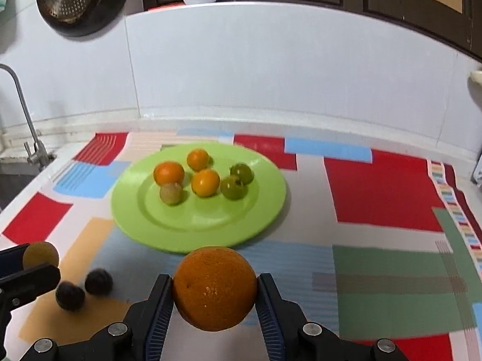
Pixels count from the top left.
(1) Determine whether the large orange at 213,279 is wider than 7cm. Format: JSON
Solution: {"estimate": false}
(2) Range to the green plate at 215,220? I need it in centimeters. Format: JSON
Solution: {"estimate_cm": 29.1}
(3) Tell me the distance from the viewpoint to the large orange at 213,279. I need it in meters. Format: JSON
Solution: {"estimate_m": 0.102}
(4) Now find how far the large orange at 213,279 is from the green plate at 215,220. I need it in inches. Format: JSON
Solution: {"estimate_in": 7.5}
